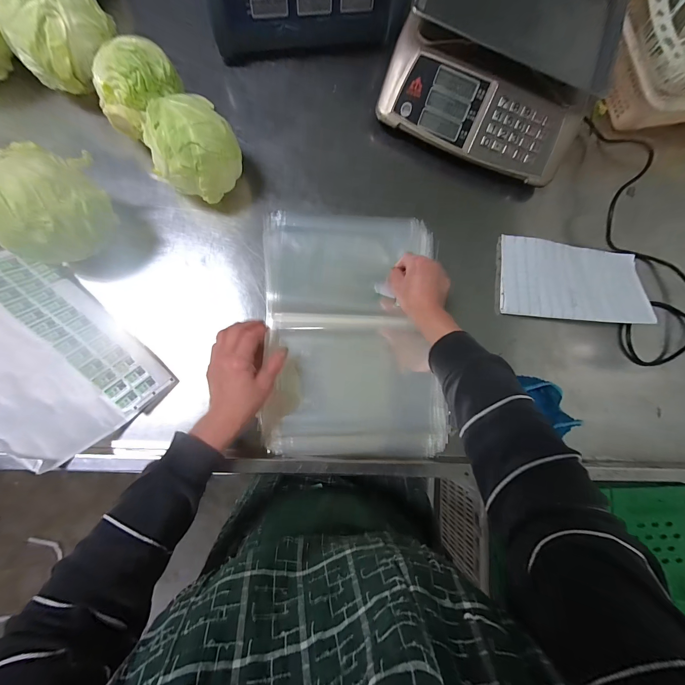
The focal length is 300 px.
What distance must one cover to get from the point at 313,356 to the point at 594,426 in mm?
523

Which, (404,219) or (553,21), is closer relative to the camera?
(404,219)

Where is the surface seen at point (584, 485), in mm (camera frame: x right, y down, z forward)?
(202, 119, 250)

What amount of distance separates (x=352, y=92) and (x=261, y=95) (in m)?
0.161

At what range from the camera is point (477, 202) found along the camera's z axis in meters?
0.566

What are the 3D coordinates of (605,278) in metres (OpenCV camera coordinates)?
(0.488, -0.119, 0.557)

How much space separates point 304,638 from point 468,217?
2.041ft

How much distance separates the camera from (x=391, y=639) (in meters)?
0.172

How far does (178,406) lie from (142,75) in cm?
44.9

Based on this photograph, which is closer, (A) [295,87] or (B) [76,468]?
(B) [76,468]

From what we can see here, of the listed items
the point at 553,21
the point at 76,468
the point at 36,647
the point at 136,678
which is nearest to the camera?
the point at 136,678

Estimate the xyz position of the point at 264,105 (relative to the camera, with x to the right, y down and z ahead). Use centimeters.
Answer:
(-13.4, -40.7, 51.5)

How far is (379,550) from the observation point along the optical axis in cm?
24.8

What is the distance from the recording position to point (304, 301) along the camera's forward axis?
479 millimetres

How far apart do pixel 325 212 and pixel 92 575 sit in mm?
515

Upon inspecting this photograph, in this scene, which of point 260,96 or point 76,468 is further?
point 260,96

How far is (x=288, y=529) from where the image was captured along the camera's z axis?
34.7 centimetres

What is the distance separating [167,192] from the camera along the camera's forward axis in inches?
18.55

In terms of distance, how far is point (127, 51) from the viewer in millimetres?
376

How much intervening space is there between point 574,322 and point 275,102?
65.6 centimetres

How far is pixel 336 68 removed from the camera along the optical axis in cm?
53.3

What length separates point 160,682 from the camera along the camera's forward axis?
0.536 ft

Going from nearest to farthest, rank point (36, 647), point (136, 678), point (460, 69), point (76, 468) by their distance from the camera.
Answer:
point (136, 678) < point (36, 647) < point (76, 468) < point (460, 69)
